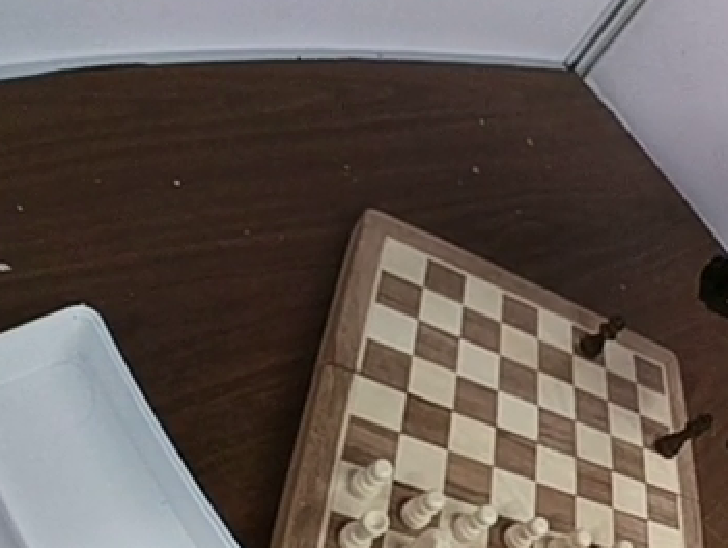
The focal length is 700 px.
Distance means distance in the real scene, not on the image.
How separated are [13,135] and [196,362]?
216 mm

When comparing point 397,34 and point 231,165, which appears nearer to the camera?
point 231,165

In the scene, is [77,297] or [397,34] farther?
[397,34]

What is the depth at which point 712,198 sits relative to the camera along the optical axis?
0.831 meters

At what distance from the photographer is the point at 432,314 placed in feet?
1.499

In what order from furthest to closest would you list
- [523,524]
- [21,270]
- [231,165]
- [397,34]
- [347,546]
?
1. [397,34]
2. [231,165]
3. [21,270]
4. [523,524]
5. [347,546]

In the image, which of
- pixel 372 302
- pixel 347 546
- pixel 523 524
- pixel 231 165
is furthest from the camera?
pixel 231 165

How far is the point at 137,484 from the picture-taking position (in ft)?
1.084

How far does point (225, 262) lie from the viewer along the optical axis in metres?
0.449

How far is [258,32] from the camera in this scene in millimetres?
624

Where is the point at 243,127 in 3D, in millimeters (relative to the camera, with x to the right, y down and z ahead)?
(-96, -116, 543)

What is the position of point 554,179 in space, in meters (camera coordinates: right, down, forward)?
(0.190, -0.097, 0.684)

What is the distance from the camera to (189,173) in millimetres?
487

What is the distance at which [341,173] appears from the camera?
21.75 inches

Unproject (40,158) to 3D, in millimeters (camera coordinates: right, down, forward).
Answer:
(-221, -81, 443)

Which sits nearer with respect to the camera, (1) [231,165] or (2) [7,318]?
(2) [7,318]

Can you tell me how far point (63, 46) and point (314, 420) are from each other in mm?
370

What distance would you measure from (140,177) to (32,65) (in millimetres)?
149

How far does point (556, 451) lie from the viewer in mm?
423

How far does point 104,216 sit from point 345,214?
17.8 centimetres

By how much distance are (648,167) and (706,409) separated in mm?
361

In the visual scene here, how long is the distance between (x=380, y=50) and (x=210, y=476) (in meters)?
0.509

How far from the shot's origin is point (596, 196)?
0.704 metres
